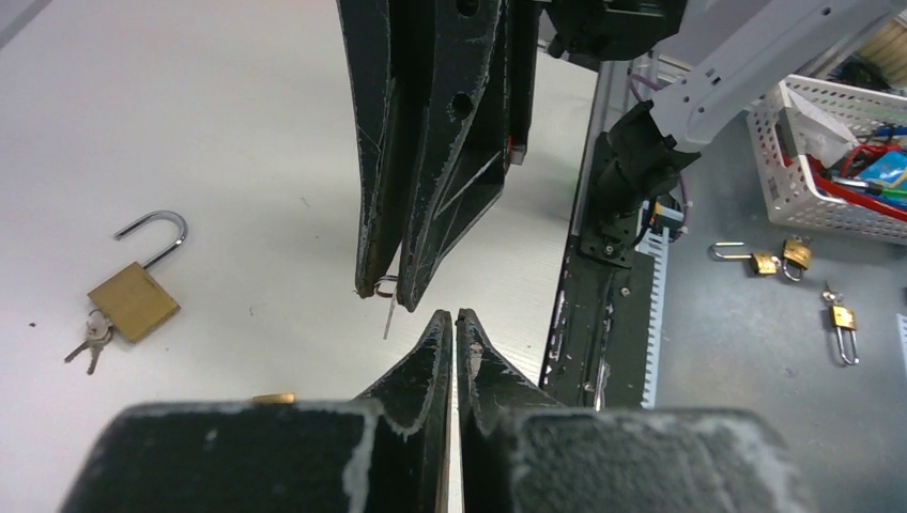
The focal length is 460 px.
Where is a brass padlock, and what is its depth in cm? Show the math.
Position in the image: (798, 255)
Endpoints: (796, 235), (796, 281)
Apparent size = 281 − 235 = 46 px
True size ≈ 6.4 cm
Distance from the camera = focal length × true size ÷ apparent size = 460 × 6.4 ÷ 46 = 64.0 cm
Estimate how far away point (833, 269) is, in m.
0.629
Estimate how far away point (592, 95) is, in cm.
68.2
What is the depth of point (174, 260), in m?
0.473
